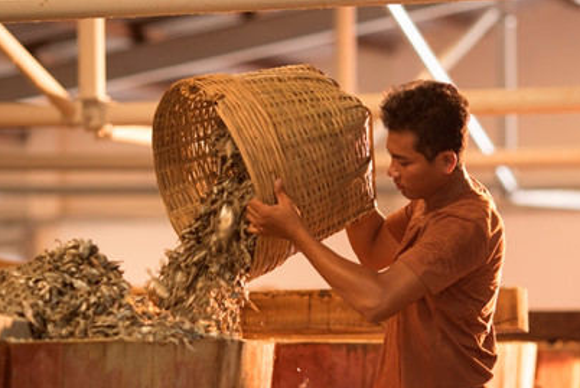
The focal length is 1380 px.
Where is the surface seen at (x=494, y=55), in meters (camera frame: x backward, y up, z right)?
(-16.10, 1.62, 2.39)

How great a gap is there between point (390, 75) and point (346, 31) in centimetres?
658

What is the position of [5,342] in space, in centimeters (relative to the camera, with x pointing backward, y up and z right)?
(-280, -30, -58)

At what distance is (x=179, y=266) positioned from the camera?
12.0ft

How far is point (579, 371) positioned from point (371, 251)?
76.4 inches

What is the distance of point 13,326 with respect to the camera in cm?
289

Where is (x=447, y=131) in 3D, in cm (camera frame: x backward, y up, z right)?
(-342, 15, 39)

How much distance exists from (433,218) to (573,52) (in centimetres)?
1236

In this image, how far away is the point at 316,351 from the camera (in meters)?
4.21

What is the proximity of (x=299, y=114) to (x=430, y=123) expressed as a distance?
349mm

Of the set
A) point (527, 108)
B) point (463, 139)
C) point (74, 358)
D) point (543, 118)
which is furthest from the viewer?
point (543, 118)

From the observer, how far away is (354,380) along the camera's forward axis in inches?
168

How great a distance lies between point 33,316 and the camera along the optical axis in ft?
9.92

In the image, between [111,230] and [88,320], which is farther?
[111,230]

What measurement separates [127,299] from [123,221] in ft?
49.6

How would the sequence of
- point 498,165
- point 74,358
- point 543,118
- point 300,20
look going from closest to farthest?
point 74,358 → point 498,165 → point 300,20 → point 543,118

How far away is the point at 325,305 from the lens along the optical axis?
4576 mm

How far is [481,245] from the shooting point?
11.2 ft

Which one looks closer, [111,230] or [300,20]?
[300,20]

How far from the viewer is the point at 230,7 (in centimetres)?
519

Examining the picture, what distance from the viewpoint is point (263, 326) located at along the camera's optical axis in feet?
15.0

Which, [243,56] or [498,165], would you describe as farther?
[243,56]

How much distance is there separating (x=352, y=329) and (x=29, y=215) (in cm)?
1406
